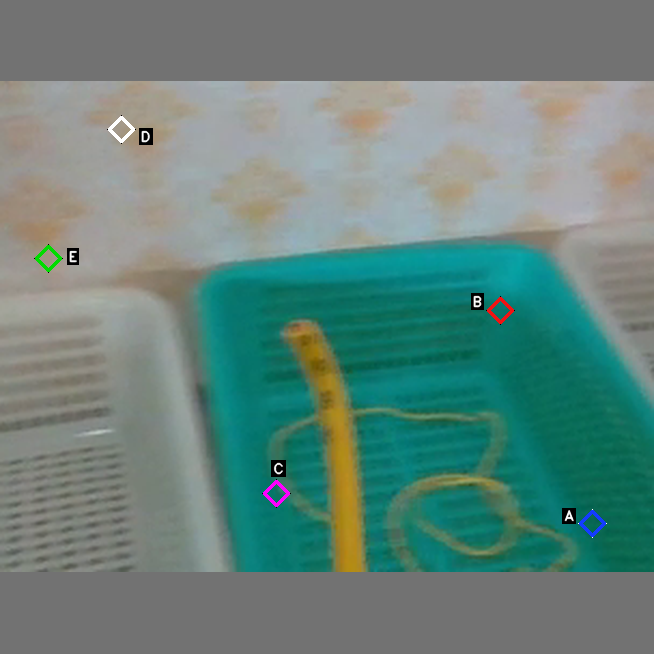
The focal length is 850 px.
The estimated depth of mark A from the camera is 54.0 cm.
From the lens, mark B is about 64.9 cm away.
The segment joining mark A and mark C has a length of 21.0 cm.
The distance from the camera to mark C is 57.0 cm.
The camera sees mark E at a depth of 57.0 cm.
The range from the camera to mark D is 52.7 cm.
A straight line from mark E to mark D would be 10.5 cm long.
